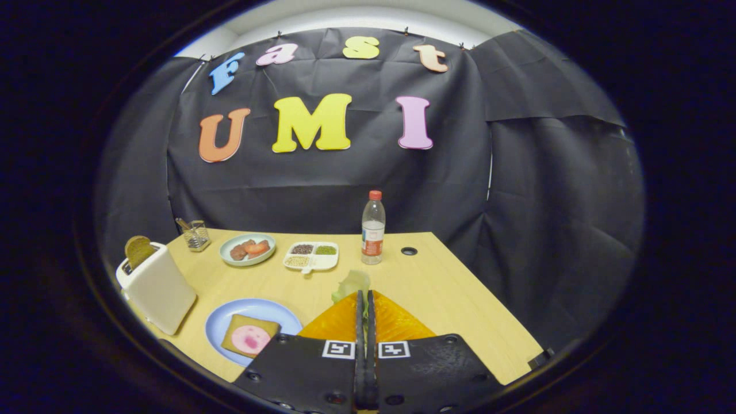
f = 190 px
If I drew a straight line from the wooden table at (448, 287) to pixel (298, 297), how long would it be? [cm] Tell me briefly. The distance is about 37.3 centimeters.
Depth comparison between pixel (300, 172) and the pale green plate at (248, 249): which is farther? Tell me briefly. That's pixel (300, 172).
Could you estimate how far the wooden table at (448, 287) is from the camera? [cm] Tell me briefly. Looks like 41.2 centimeters.
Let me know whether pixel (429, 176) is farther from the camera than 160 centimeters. Nope
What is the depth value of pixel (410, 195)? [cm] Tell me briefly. Estimated at 87.3 centimeters.
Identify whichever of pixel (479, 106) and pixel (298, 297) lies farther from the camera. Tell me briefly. Pixel (479, 106) is further away.
